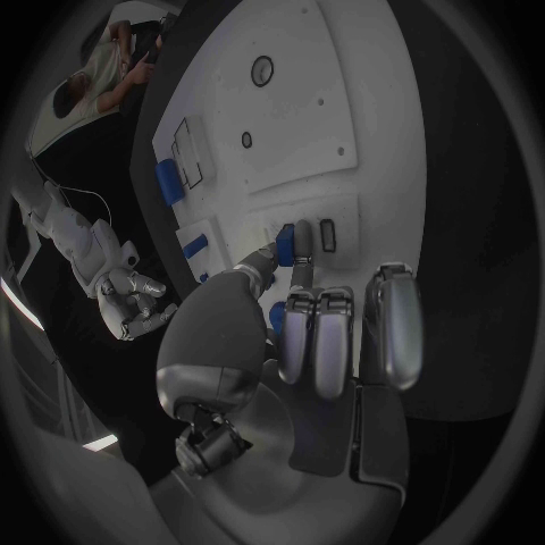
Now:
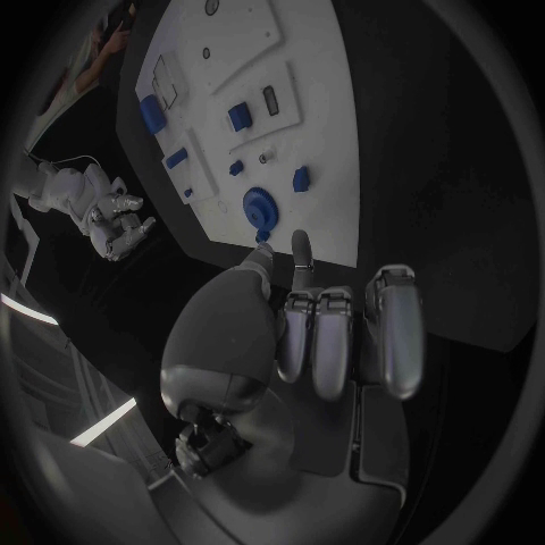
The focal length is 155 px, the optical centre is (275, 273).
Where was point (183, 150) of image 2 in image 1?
[203, 237]
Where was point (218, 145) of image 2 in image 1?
[247, 248]
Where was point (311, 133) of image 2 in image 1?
[366, 277]
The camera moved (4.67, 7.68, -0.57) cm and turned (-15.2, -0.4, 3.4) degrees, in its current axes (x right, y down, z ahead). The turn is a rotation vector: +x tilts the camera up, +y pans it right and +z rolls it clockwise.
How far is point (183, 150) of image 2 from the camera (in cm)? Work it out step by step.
In image 1: (203, 237)
Lens distortion: too large to triangulate
Estimated depth ≈ 20.7 cm
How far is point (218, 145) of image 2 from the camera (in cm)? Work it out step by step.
In image 1: (247, 248)
Lens distortion: too large to triangulate
Estimated depth ≈ 19.3 cm
